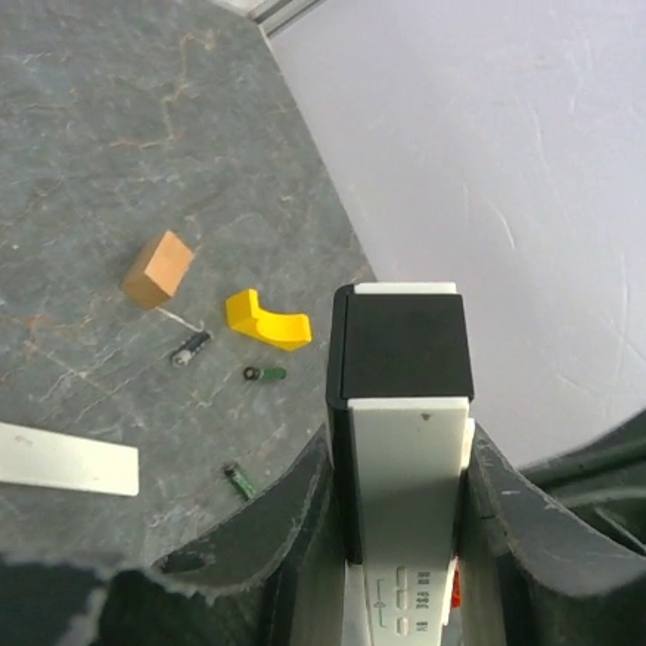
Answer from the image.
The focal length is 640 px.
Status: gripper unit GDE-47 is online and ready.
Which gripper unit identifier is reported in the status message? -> The reported gripper unit identifier is GDE-47.
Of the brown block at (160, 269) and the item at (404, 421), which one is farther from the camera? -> The brown block
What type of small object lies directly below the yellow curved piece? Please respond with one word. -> Battery
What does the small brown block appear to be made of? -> The small brown block appears to be made of wood.
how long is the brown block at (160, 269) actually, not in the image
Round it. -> Approx. 0.05 metres
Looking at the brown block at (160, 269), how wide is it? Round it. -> Approx. 0.03 metres
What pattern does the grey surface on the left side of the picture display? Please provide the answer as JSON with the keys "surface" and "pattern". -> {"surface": "grey", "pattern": "marbled veins"}
